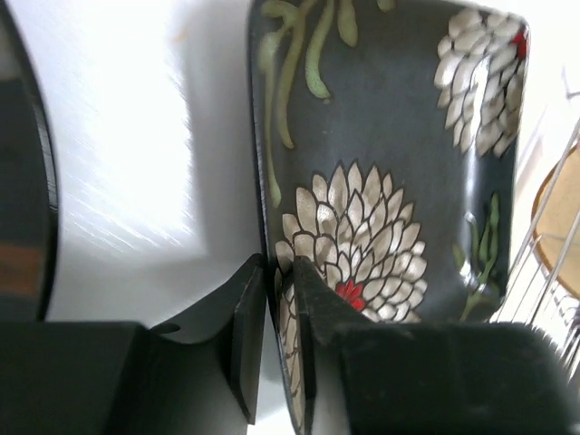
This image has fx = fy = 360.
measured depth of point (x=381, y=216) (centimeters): 19.0
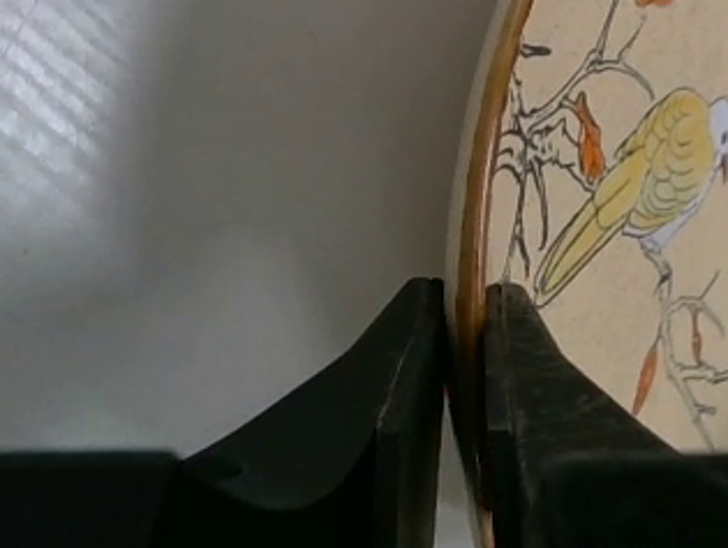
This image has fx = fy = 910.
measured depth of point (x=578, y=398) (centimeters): 9.2
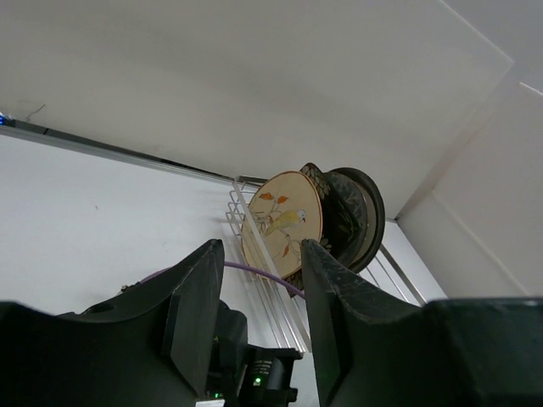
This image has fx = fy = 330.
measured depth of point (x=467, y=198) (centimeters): 94.2
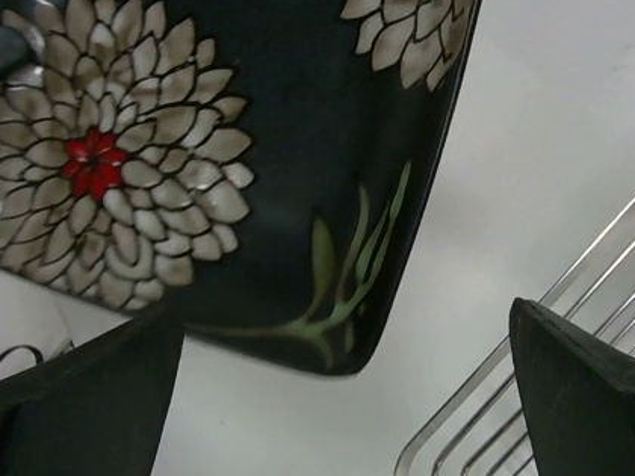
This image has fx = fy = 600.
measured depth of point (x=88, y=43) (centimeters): 24.9
